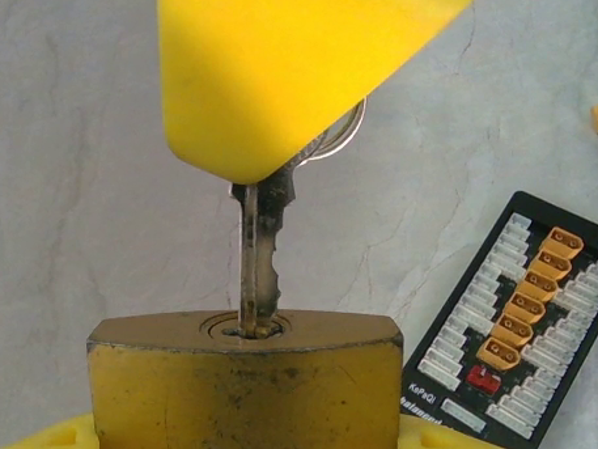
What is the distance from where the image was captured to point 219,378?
70 mm

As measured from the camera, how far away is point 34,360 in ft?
0.969

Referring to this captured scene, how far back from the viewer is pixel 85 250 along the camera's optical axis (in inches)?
12.94

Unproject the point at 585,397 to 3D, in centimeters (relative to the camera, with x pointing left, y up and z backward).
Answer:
(-14.1, -8.6, -26.3)

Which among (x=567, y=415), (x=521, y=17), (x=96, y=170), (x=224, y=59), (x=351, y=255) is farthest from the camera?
(x=521, y=17)

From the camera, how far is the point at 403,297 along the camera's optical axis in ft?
0.970

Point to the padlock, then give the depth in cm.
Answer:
[247,448], 7.2 cm

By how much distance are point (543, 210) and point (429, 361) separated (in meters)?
0.107

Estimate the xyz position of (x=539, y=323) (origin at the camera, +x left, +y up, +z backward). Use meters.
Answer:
(-0.120, -0.050, -0.266)

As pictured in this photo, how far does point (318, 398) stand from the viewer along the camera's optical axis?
0.236ft

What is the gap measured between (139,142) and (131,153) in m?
0.011

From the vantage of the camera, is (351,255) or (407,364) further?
(351,255)

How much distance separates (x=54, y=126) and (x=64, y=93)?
0.033 metres

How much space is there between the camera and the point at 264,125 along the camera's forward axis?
0.212 feet

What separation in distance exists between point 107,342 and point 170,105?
0.035 meters

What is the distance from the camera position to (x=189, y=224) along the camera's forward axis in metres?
0.331

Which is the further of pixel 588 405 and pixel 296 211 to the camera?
pixel 296 211

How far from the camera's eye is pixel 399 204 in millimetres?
324

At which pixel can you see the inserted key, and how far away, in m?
(263,257), 0.079 m
